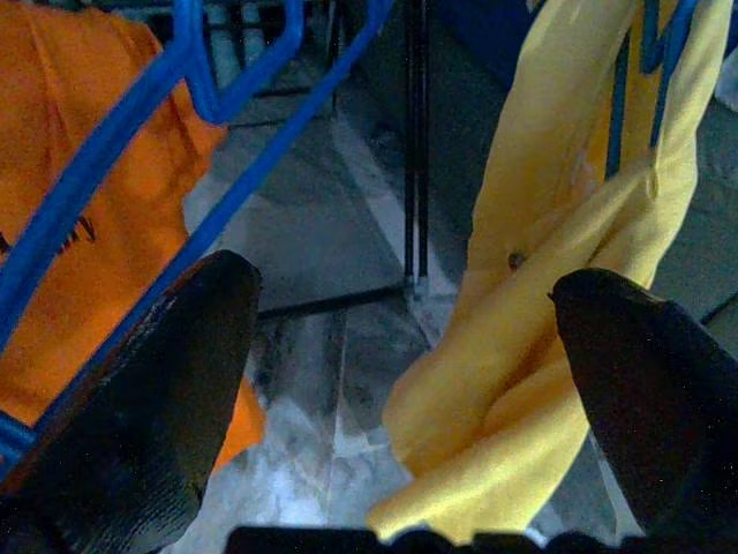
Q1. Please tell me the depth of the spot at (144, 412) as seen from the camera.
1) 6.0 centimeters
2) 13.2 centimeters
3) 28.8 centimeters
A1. 1)

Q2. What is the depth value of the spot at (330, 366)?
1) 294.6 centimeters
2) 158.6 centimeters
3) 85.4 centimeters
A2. 3)

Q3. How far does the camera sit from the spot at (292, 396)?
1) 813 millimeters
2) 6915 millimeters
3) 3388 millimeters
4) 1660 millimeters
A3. 1)

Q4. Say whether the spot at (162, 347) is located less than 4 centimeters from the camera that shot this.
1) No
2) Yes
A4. 1)

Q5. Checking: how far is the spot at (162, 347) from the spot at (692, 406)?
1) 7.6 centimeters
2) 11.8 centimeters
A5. 1)

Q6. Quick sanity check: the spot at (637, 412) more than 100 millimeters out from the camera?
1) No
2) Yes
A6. 1)

